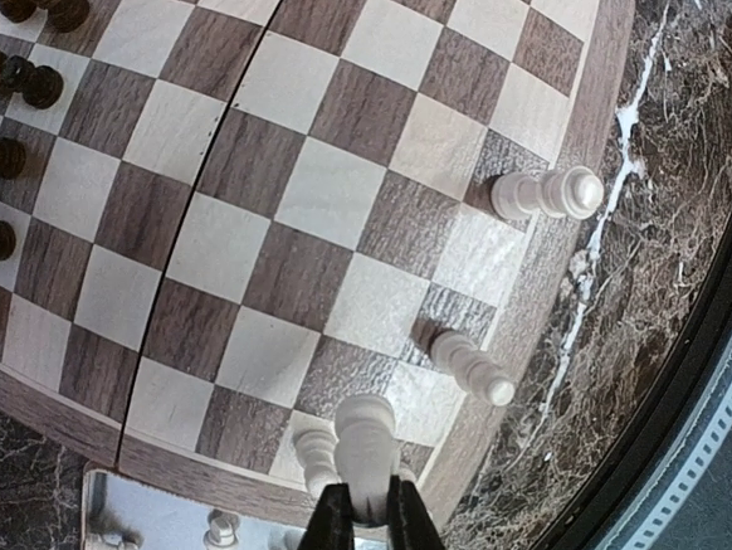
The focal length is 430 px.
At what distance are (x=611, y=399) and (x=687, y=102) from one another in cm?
18.3

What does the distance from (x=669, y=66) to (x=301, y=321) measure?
0.250m

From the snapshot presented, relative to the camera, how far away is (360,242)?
14.7 centimetres

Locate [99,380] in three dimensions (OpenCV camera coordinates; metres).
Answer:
(-0.098, 0.039, 0.135)

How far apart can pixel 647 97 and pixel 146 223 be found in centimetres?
25.0

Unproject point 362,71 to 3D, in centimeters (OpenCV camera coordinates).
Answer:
(-0.1, -7.1, 13.9)

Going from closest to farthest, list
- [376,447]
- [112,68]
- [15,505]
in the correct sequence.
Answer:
[376,447], [112,68], [15,505]

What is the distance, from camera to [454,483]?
6.61 inches

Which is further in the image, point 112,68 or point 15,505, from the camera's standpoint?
point 15,505

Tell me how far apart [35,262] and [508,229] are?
0.582 ft

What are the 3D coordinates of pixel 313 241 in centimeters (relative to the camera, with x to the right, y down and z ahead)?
(-1.7, -1.1, 14.4)

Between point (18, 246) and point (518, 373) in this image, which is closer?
point (18, 246)

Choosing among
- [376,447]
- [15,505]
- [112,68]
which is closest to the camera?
[376,447]

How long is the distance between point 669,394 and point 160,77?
31.3 centimetres

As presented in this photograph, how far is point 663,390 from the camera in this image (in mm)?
218

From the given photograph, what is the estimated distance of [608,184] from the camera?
0.191 metres

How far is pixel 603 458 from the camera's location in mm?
215

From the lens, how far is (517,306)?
6.37 inches

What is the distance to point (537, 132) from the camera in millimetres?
154

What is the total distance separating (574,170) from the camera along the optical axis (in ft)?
0.364

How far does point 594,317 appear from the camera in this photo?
199 millimetres

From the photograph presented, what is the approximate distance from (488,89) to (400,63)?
0.035 m

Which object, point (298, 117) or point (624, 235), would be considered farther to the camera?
point (624, 235)
